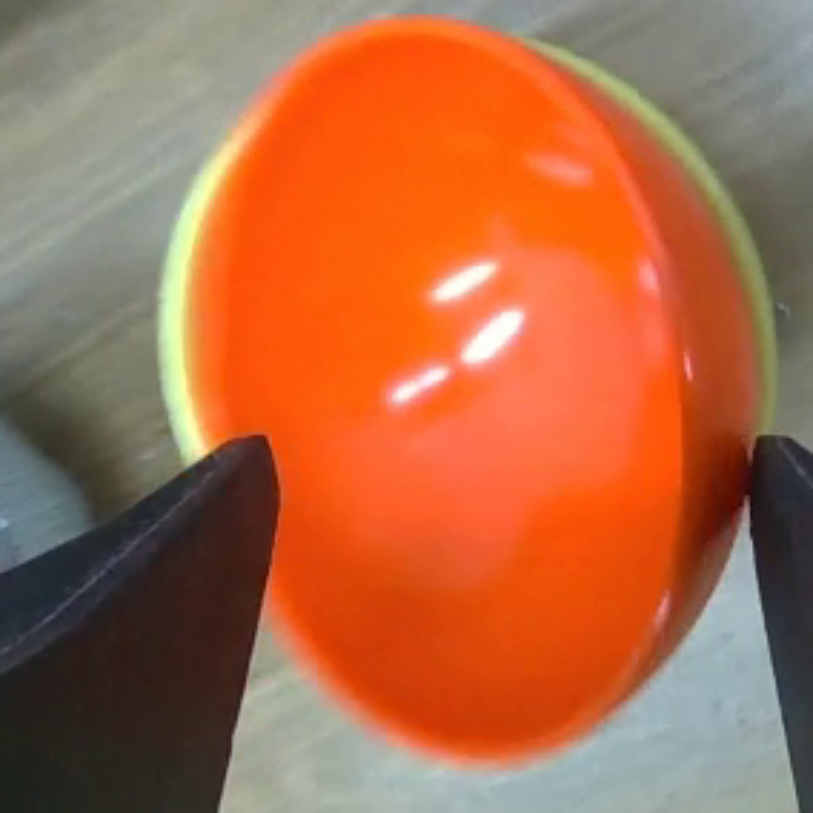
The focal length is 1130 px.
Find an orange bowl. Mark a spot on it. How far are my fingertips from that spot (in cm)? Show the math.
Where the fingertips would meet: at (508, 467), depth ≈ 14.9 cm
Orange bowl: at (462, 270), depth ≈ 18.5 cm
Forward = object depth - fingertip depth = 18.5 - 14.9 = 3.6 cm
Right of the fingertips ≈ -0.9 cm
Down from the fingertips ≈ -2.7 cm
Distance = sqrt(forward^2 + right^2 + down^2) = sqrt(3.6^2 + (-0.9)^2 + (-2.7)^2) = 4.6 cm
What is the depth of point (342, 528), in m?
0.192
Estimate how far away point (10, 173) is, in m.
0.282
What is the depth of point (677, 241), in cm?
15.8
